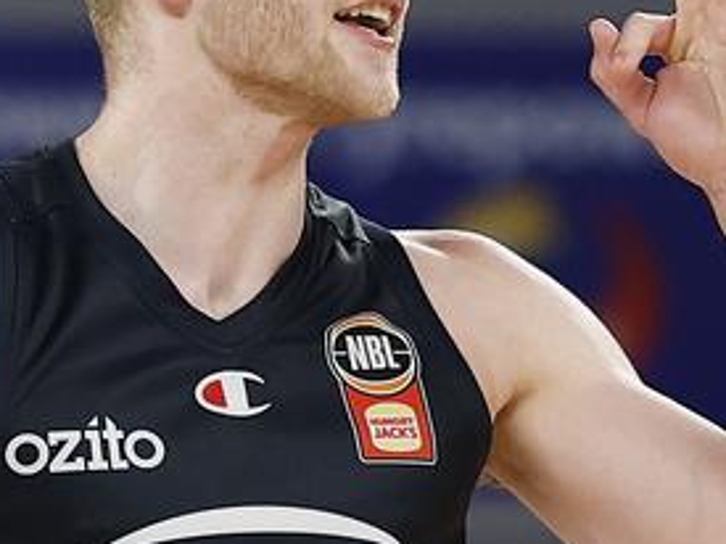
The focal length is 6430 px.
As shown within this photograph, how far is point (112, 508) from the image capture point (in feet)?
22.2

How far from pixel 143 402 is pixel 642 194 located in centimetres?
719

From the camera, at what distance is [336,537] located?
686 centimetres

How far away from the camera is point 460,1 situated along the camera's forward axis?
45.5 ft

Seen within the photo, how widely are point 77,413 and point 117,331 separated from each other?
17 centimetres

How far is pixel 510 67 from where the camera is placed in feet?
45.5

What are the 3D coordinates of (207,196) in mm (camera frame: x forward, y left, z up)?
(7217, 175, 84)

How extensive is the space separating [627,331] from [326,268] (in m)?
6.83

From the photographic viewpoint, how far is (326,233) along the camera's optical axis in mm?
7383

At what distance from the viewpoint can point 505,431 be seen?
290 inches

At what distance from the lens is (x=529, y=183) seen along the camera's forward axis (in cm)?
1394

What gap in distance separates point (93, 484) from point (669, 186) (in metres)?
7.33

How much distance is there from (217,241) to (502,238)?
6808 mm

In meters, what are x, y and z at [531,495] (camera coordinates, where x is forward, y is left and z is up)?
(7.47, -0.20, -0.26)

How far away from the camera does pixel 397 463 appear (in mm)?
6969

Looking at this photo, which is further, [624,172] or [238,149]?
[624,172]

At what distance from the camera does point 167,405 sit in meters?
6.89

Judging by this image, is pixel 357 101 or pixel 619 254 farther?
pixel 619 254

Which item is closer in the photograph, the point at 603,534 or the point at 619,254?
the point at 603,534

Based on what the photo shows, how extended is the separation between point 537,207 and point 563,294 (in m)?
6.48

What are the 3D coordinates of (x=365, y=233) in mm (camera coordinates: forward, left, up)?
(7493, -3, 45)
